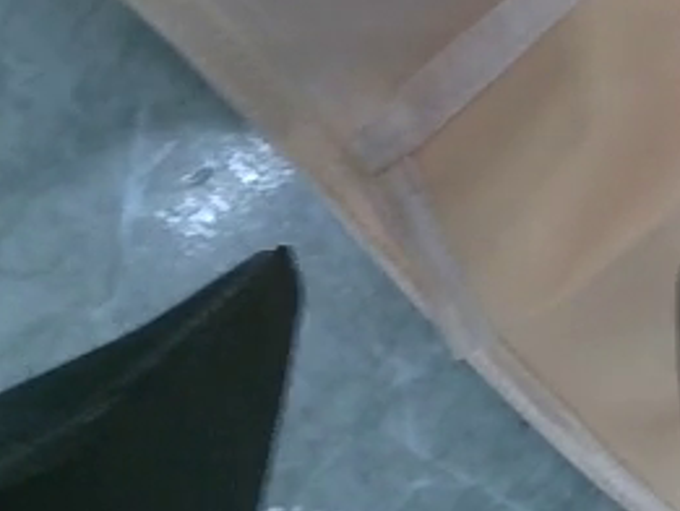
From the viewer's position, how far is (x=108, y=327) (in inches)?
7.74

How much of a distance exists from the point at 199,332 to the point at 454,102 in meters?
0.08

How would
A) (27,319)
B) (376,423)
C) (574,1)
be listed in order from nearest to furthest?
(574,1), (27,319), (376,423)

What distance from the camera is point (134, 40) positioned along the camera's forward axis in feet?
0.56

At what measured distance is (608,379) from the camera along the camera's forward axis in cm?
21.7

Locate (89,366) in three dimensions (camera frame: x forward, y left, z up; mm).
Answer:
(107, 24, -11)

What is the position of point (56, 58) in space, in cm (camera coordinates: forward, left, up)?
(17.0, 4.4, 3.2)

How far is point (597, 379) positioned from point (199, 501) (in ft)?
0.41

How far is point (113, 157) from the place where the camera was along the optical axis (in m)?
0.18

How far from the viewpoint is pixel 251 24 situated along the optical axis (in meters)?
0.17

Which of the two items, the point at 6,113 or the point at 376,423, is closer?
the point at 6,113

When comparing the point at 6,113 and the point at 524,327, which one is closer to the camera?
the point at 6,113

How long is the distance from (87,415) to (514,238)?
0.388ft

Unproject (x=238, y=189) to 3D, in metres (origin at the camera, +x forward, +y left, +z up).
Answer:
(0.185, 0.017, 0.012)

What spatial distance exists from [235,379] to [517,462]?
0.385 ft

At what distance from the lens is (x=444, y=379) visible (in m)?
0.21

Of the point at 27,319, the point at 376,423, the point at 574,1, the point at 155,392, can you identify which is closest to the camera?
the point at 155,392

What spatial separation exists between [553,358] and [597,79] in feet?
0.20

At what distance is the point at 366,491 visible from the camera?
0.22 meters

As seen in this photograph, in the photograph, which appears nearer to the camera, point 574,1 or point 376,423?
point 574,1

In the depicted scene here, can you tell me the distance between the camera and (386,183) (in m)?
0.19

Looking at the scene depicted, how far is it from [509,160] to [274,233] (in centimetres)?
4.5

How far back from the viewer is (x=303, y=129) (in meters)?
0.18
